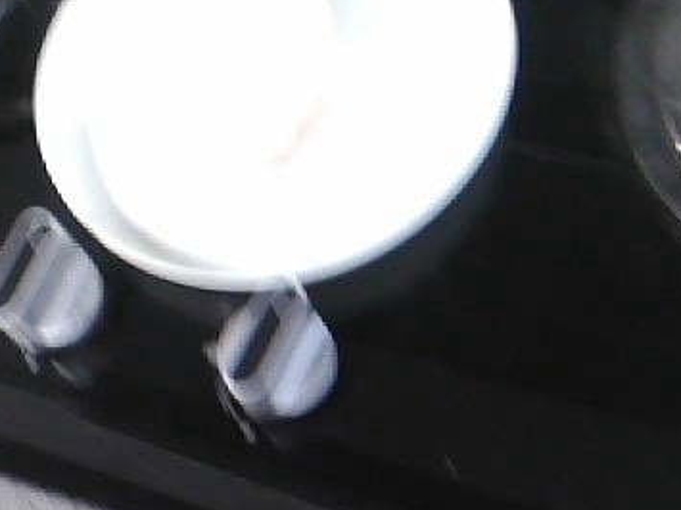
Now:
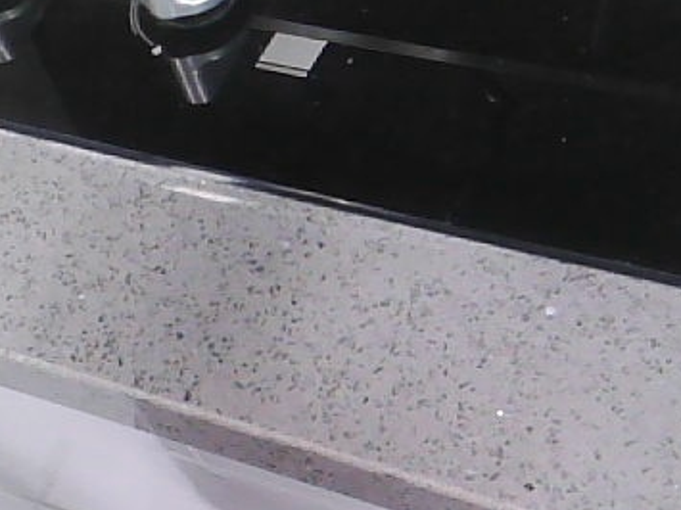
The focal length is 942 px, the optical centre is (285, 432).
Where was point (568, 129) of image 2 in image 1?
out of view
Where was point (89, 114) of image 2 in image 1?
[178, 501]
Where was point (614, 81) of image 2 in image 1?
out of view
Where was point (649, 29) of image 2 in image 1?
out of view
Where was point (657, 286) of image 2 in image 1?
out of view
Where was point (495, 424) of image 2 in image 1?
out of view
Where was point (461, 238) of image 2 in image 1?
out of view
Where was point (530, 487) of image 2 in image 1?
out of view
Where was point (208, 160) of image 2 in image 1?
out of view
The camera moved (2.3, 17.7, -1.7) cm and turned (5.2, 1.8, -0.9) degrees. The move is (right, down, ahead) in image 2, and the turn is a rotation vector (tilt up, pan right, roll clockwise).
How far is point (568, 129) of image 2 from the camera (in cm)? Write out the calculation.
In image 1: out of view, so can't triangulate
Depth ≈ 32.1 cm
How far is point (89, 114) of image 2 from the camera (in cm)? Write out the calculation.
In image 1: (178, 501)
Lens distortion: small
Without the rotation = (178, 501) rotated by (-5.2, -1.8, 0.9) degrees = (145, 586)
Disparity in y = 586 - 114 = 472 px
Pixels from centre = 586 - 432 = 154 px
Depth = (focal length · move down - pixels from centre · move ahead) / disparity = (942 · 17.7 - 154 · (-1.7)) / 472 = (16673.4 - (-261.8)) / 472 = 16935.2 / 472 = 35.9 cm
